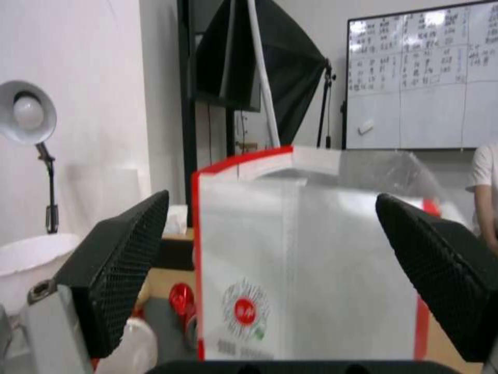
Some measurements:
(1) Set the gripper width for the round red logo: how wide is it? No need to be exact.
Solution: 0.02 m
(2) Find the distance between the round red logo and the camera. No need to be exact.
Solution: 0.22 m
